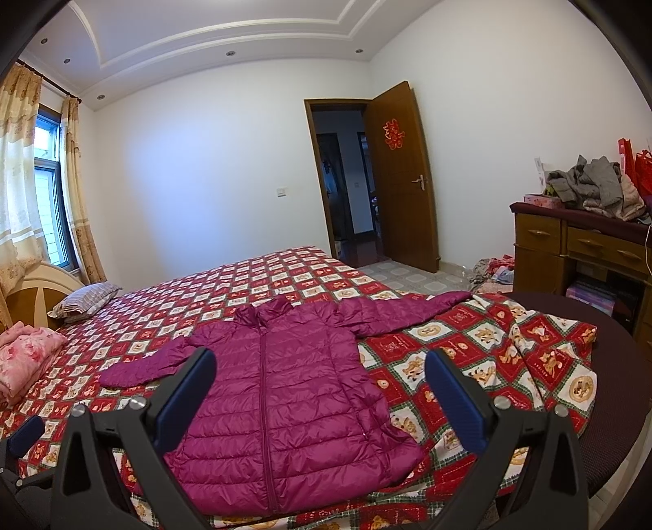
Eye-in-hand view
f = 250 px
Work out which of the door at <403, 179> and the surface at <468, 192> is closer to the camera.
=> the surface at <468, 192>
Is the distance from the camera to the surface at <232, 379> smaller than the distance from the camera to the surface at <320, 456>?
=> no
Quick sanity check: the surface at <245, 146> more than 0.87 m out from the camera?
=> yes
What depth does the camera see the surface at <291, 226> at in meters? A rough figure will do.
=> 2.3 m
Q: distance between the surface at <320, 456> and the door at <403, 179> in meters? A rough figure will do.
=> 2.5 m
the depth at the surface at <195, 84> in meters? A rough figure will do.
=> 1.6 m
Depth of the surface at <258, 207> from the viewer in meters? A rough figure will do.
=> 2.2 m
